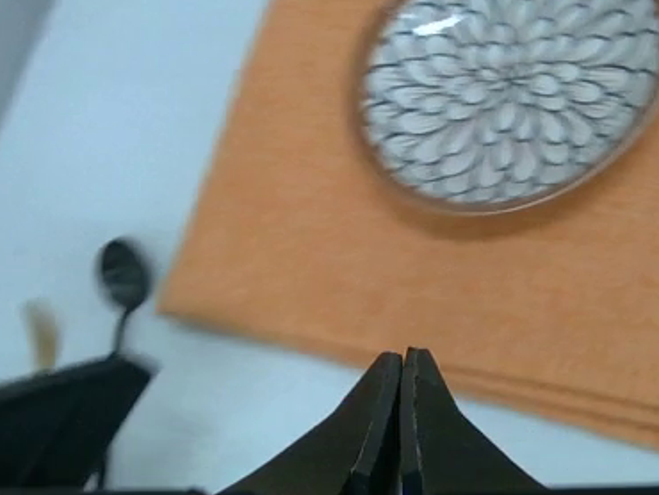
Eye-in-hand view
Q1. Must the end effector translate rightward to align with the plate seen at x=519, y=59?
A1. Yes

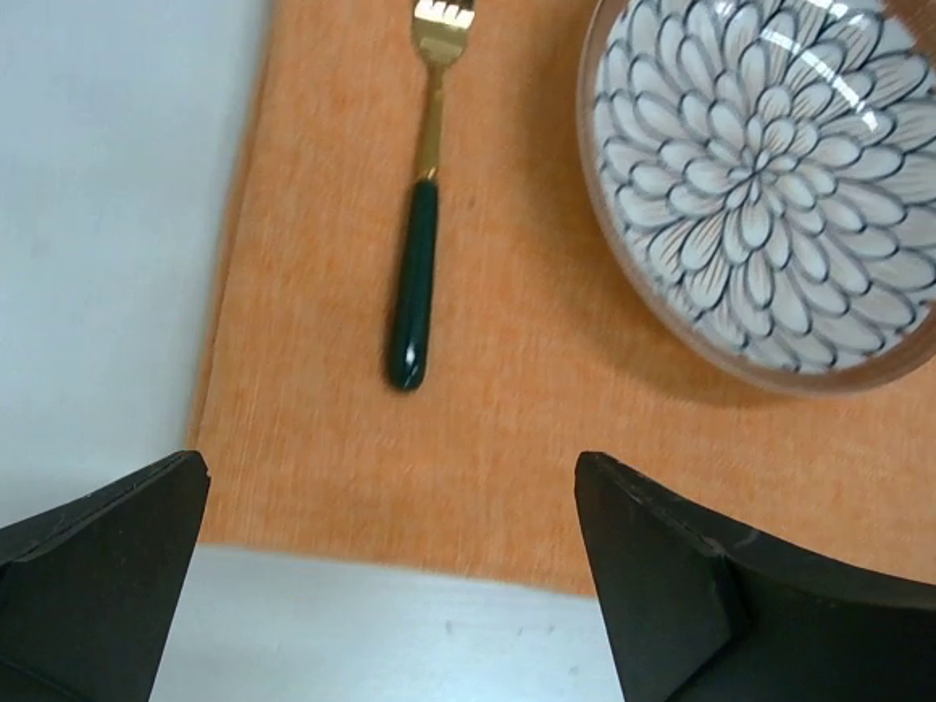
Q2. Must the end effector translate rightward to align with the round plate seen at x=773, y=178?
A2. Yes

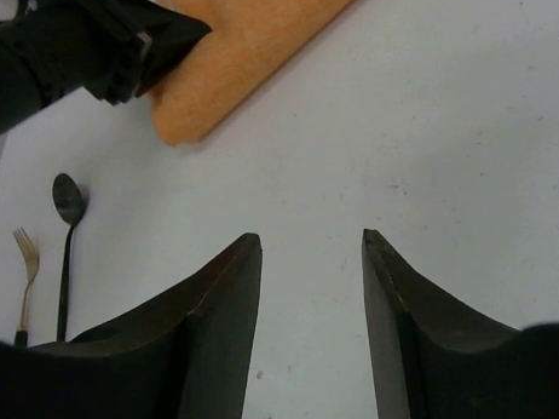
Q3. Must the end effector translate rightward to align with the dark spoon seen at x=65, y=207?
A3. No

